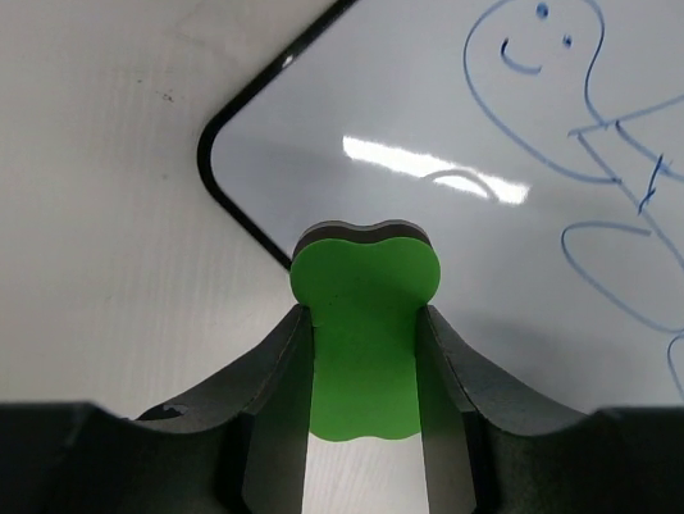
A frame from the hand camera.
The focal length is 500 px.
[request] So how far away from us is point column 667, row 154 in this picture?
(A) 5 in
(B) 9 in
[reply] B
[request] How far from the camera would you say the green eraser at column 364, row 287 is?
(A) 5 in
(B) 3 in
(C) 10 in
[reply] A
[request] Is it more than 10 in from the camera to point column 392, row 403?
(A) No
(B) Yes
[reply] A
